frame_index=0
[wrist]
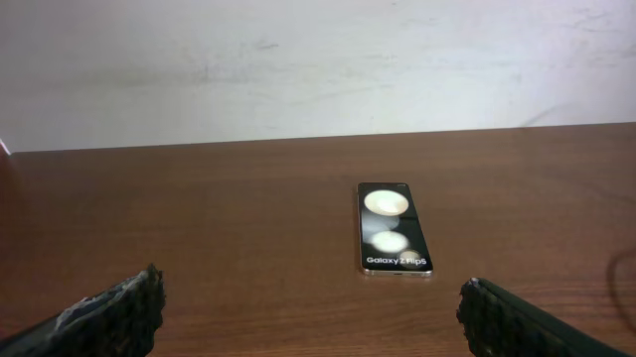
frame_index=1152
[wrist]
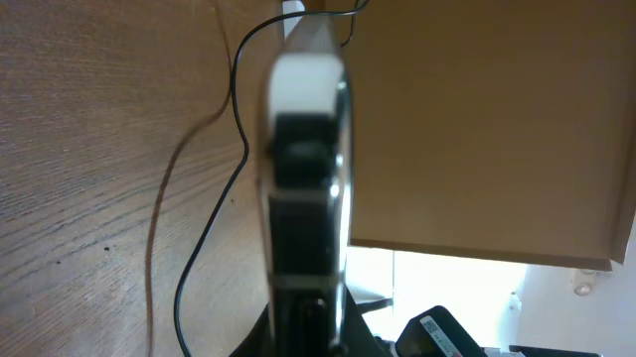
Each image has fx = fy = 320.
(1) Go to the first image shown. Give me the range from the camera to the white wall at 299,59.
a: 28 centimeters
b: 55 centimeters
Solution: b
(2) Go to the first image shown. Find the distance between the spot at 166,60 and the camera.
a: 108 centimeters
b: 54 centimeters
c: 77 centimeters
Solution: b
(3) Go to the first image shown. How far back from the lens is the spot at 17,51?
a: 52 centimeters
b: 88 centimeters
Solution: a
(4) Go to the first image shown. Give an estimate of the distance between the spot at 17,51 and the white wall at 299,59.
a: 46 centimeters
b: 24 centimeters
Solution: a
